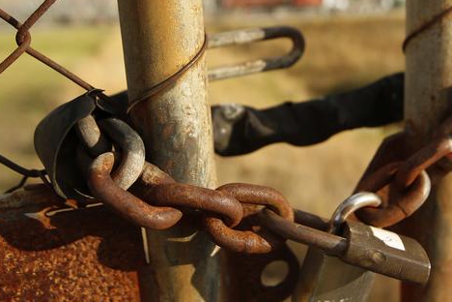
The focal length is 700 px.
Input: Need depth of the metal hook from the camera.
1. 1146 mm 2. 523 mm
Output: 2
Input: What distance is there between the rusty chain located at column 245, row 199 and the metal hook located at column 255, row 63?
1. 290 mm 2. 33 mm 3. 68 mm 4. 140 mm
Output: 4
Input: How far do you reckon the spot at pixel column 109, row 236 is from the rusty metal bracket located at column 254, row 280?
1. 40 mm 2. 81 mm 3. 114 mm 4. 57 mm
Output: 3
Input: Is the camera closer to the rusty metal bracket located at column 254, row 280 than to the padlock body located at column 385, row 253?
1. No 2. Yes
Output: 1
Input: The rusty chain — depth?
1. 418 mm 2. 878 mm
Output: 1
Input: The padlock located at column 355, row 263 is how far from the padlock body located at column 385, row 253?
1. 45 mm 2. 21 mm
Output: 2
